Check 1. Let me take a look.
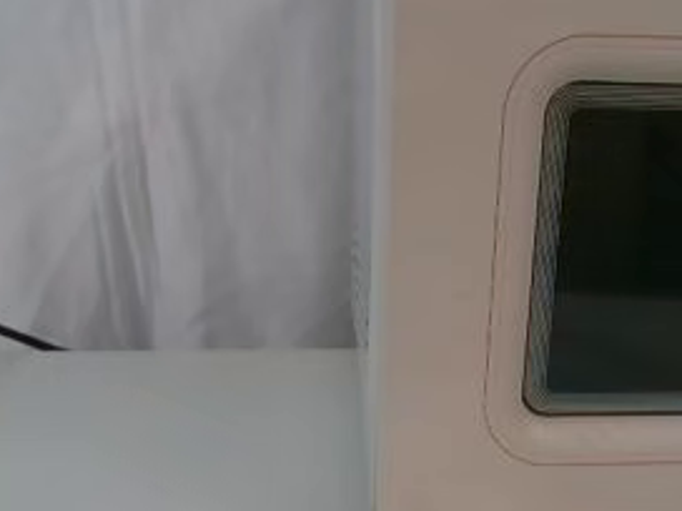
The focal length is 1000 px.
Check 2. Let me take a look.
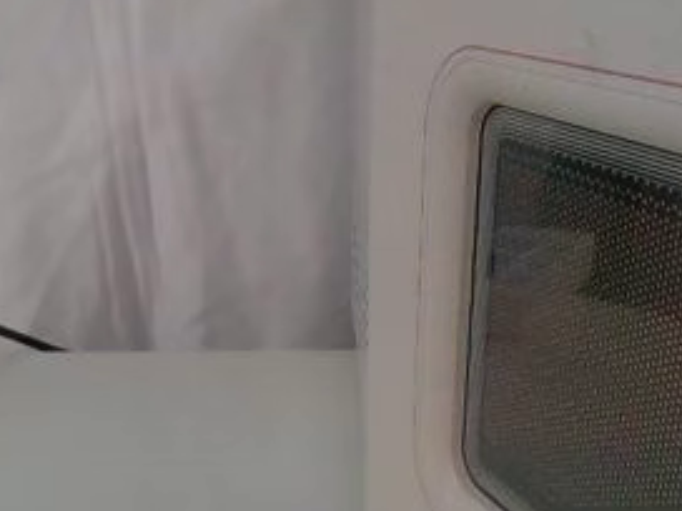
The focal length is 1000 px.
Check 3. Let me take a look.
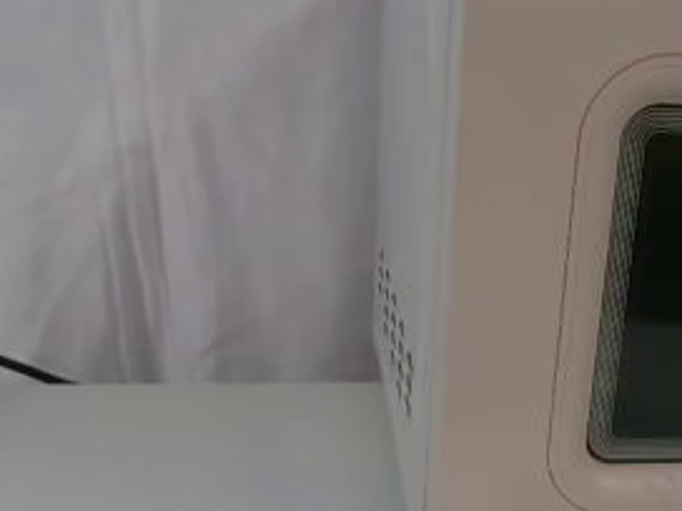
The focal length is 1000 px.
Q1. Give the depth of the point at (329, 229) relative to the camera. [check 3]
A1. roughly 64.7 cm

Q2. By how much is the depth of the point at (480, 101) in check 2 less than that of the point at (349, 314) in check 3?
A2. 37.0 cm

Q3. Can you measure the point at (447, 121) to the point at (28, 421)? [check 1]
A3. roughly 31.6 cm

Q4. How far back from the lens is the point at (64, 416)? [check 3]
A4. roughly 55.3 cm

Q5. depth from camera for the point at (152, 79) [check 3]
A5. roughly 62.0 cm

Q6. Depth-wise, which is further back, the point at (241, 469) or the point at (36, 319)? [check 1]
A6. the point at (36, 319)

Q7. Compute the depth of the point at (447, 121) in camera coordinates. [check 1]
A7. roughly 33.2 cm

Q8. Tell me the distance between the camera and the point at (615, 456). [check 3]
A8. roughly 34.2 cm

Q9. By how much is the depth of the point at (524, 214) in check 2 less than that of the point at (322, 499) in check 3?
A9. 17.7 cm

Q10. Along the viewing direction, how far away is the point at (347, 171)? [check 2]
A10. roughly 67.2 cm

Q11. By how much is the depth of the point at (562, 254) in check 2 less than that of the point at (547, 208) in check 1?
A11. 7.5 cm

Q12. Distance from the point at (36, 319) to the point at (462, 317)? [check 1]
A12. roughly 42.6 cm

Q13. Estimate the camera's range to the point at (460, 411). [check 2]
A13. roughly 32.9 cm

